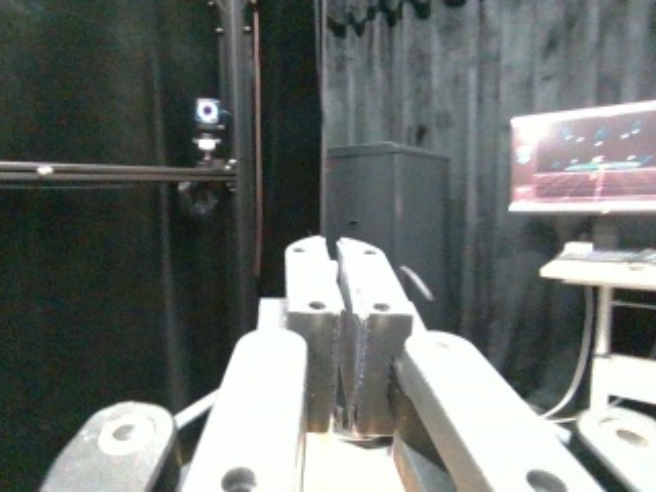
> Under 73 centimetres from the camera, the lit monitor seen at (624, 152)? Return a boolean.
False
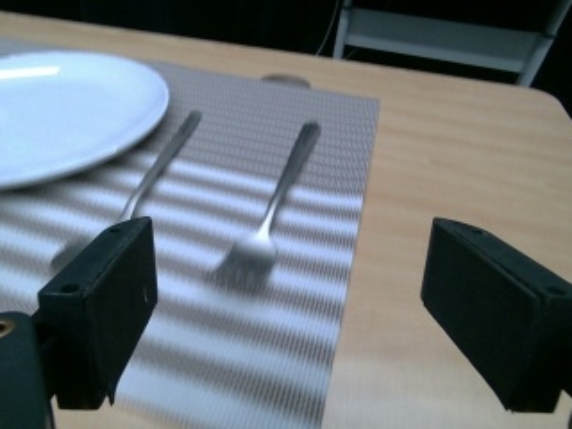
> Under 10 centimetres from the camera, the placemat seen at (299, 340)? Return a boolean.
False
